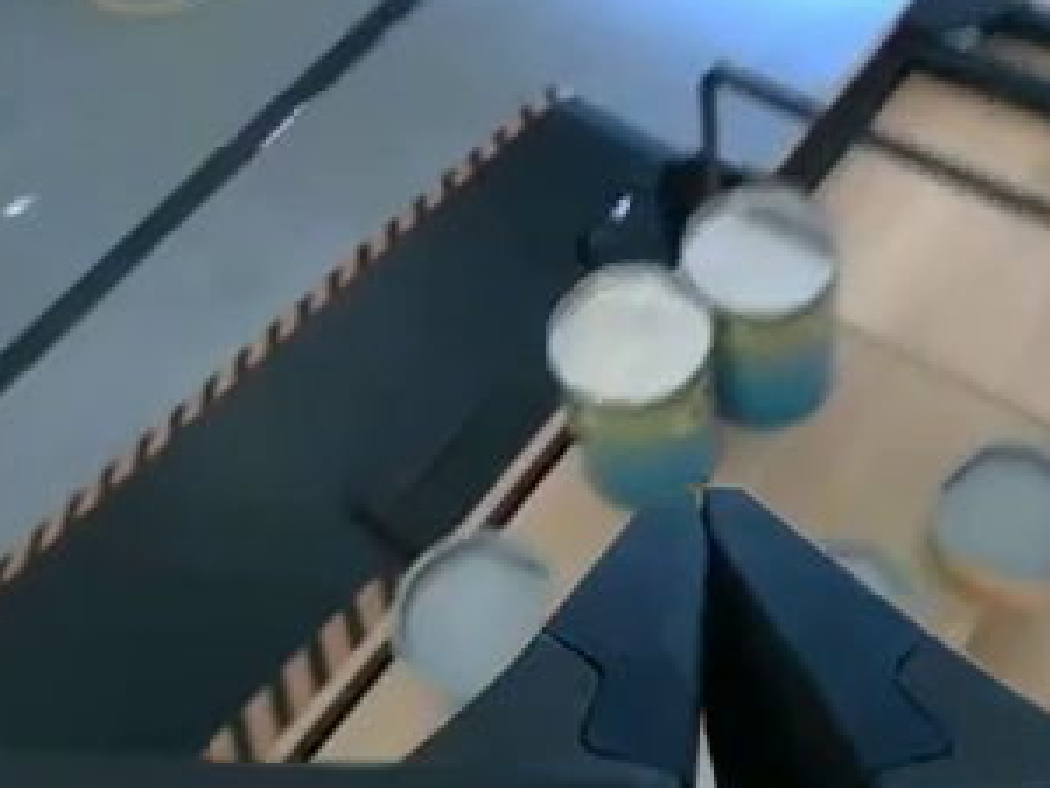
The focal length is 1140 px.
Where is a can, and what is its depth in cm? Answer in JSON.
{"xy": [631, 323], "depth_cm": 47.2}
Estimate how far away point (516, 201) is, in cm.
184.7
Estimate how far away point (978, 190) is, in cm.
65.9
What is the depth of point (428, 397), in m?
1.652
